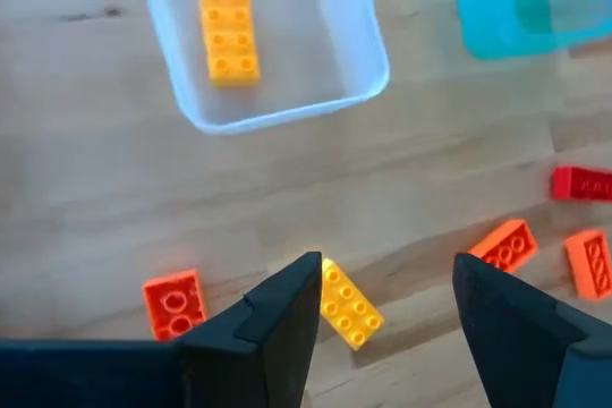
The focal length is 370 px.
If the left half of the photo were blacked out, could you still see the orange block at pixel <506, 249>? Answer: yes
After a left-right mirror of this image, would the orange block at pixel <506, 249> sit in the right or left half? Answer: left
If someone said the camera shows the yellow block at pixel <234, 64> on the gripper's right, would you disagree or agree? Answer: disagree
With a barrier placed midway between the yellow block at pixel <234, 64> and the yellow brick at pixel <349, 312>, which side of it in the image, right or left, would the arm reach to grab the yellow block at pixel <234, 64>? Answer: left
